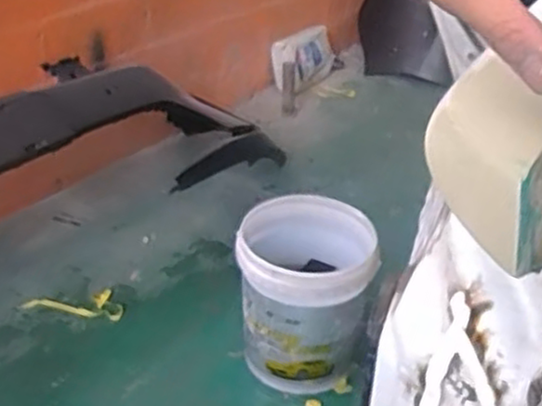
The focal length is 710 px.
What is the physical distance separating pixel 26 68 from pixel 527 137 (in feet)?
5.650

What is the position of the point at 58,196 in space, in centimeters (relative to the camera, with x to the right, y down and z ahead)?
(-63.6, -1.9, 209.7)

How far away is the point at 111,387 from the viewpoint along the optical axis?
1.519 m

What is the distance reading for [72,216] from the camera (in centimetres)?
202.6

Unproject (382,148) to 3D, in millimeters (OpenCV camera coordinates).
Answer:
(375, -185, 2381)

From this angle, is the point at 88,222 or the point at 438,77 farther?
the point at 438,77

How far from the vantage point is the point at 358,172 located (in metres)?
2.272

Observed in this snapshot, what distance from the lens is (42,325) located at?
5.487 feet

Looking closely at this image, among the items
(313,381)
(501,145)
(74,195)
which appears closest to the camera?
(501,145)

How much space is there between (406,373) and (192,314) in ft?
3.717

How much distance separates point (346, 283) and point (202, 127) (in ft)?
3.630

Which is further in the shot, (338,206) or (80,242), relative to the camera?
(80,242)

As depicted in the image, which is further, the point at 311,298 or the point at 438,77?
the point at 438,77

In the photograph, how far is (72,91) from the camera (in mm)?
1604

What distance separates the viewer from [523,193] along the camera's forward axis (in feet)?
1.157

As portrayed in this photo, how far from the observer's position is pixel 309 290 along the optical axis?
4.448 ft

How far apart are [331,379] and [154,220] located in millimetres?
745

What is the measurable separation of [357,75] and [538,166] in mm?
2593

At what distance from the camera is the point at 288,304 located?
1398mm

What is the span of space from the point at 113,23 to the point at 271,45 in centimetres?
74.2

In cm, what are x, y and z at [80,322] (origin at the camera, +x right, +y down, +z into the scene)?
(-45.4, 28.6, 168.3)

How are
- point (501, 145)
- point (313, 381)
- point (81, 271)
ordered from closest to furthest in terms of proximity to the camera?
1. point (501, 145)
2. point (313, 381)
3. point (81, 271)

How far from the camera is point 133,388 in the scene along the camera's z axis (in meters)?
1.521
